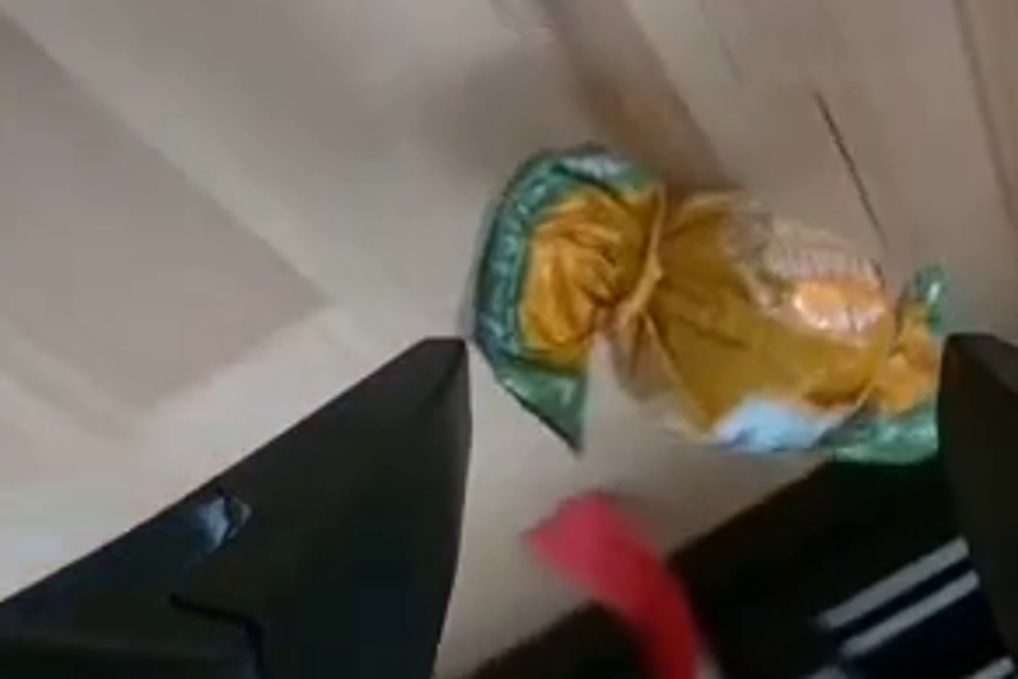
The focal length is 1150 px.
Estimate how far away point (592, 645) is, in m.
0.178
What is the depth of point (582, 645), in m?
0.178
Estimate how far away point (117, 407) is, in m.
0.125
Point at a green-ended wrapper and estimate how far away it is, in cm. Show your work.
Position in the image: (701, 313)
Edges: (700, 438), (713, 190)
Size in the image = sqrt((713 - 700)**2 + (438 - 190)**2) = 248 px
True size ~ 2.6 cm
Distance = focal length * true size / size in the image = 1150 * 2.6 / 248 = 12.1 cm
